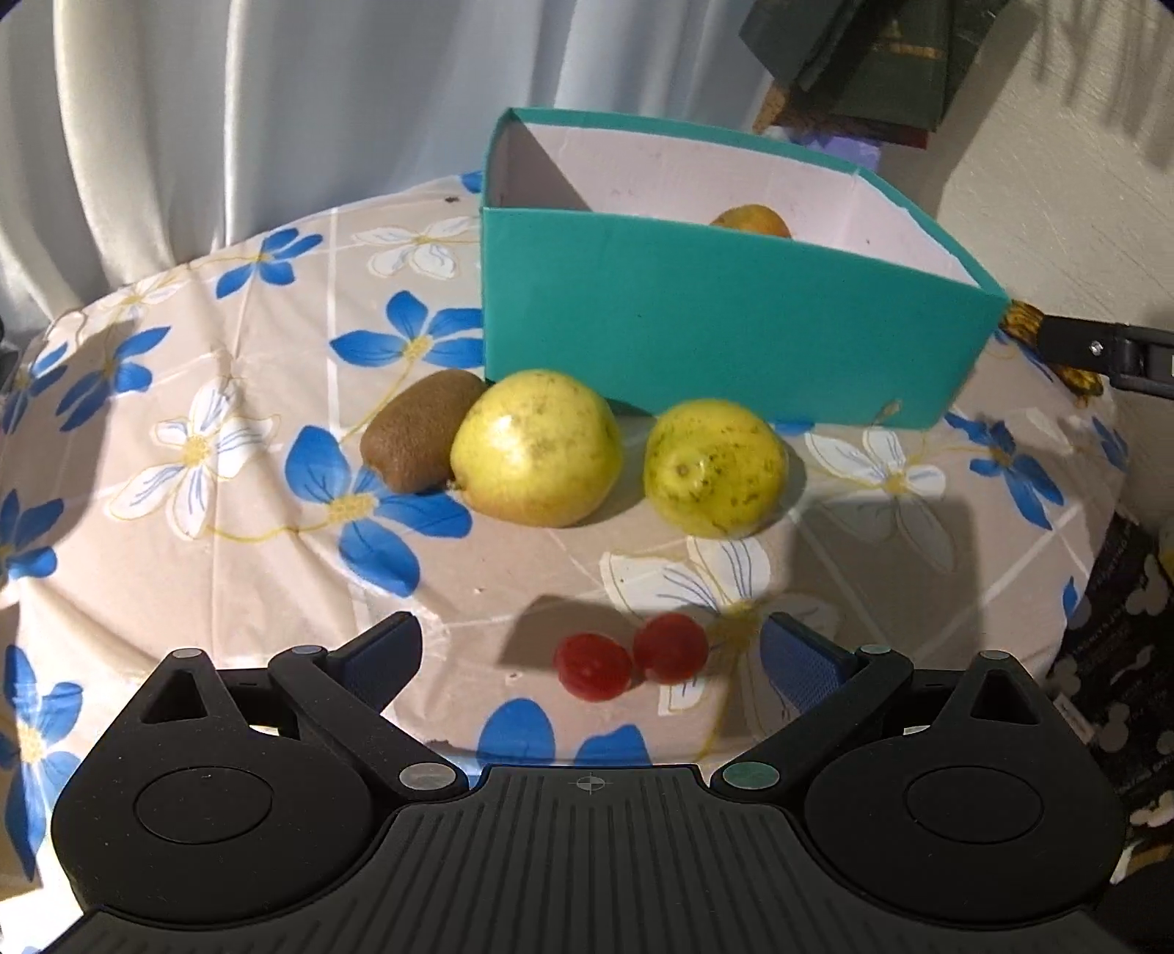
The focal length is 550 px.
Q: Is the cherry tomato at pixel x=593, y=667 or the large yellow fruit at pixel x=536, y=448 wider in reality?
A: The large yellow fruit
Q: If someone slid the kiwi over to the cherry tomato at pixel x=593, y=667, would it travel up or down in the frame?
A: Down
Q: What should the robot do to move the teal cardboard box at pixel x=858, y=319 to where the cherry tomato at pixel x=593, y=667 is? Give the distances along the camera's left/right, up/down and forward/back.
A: Left by 13.1 centimeters, down by 14.3 centimeters, back by 6.0 centimeters
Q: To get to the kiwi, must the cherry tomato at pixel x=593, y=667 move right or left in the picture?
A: Left
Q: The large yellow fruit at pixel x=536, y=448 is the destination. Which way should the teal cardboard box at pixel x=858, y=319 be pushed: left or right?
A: Left
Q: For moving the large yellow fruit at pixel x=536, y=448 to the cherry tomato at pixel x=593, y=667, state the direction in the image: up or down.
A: Down
